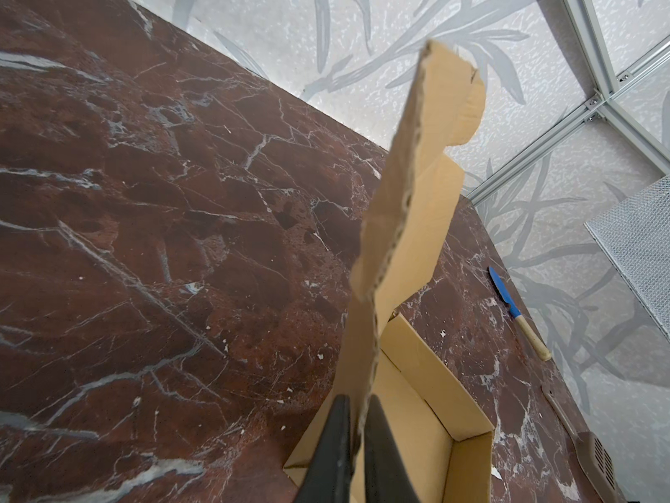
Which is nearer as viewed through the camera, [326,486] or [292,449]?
[326,486]

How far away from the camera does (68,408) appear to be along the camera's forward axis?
16.7cm

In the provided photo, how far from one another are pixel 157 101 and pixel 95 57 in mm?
59

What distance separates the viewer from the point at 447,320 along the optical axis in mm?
429

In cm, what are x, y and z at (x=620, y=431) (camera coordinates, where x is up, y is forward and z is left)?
(-34.9, 53.6, -59.3)

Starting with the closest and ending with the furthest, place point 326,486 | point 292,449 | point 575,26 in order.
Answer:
point 326,486
point 292,449
point 575,26

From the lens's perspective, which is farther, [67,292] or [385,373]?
[385,373]

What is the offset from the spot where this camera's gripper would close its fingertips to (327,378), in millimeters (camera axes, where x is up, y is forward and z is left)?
(-59, 170, 13)

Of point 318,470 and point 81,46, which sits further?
point 81,46

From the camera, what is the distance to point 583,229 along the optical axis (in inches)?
25.18

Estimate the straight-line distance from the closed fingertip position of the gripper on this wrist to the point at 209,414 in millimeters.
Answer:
150

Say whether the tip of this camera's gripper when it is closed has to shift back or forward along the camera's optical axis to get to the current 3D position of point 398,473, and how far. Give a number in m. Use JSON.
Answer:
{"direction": "back", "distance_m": 0.032}

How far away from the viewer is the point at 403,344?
0.296 m

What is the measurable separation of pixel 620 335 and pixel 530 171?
1.430ft

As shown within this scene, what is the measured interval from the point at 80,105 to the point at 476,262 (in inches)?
25.99

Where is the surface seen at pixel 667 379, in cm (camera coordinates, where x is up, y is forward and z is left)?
(-23.4, 49.7, -65.0)

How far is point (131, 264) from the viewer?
0.221 m

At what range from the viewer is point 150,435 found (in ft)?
0.590

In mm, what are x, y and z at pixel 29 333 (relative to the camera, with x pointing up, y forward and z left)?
(-43, 175, 171)

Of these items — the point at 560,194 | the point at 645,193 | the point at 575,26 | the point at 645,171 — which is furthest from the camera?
the point at 560,194

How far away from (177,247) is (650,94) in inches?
37.80

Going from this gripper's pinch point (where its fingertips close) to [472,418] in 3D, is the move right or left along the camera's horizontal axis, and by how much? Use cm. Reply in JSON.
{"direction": "right", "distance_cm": 14.0}

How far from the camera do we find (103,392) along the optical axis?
17.8cm

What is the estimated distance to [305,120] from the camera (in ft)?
1.560

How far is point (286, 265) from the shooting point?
11.90 inches

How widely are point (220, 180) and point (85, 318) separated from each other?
0.544 feet

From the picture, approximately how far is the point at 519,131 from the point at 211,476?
87.7cm
